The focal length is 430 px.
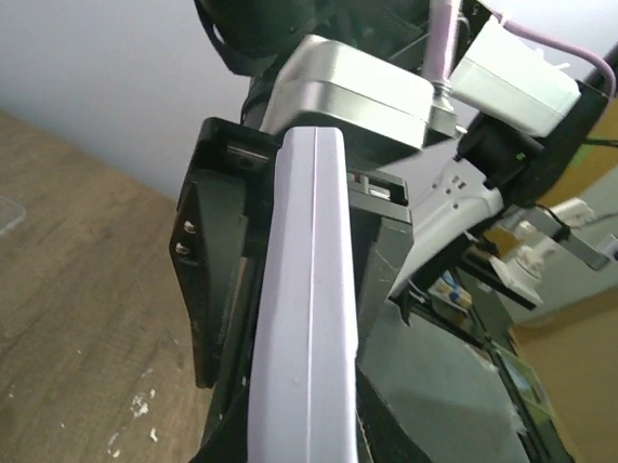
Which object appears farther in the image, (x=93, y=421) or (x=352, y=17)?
(x=93, y=421)

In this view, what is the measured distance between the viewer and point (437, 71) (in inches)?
5.92

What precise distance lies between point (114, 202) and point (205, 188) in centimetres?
52.7

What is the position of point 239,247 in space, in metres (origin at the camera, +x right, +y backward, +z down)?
(-0.026, -0.161, 0.006)

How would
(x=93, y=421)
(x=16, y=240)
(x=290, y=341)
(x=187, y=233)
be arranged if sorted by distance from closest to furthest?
(x=290, y=341), (x=187, y=233), (x=93, y=421), (x=16, y=240)

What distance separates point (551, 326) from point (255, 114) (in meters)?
3.737

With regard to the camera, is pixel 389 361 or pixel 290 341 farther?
pixel 389 361

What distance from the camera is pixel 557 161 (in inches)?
16.13

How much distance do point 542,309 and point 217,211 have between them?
3.719m

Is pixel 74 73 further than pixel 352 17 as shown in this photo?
Yes

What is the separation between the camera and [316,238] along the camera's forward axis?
0.235ft

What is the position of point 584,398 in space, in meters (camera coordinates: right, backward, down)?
(1.858, -2.824, 1.126)

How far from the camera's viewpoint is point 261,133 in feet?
0.602

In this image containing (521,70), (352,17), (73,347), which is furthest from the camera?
(73,347)

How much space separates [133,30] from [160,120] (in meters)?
0.139

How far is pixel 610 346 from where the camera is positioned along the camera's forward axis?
2.905 m

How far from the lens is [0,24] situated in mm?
644

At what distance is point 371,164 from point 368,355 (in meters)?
0.579

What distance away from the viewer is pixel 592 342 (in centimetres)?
301.3

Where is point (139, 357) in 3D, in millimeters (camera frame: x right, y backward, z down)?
(-182, -449, 135)

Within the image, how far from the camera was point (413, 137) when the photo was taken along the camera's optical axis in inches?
5.15

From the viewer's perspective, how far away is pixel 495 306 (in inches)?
139.09

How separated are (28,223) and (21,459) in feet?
0.938
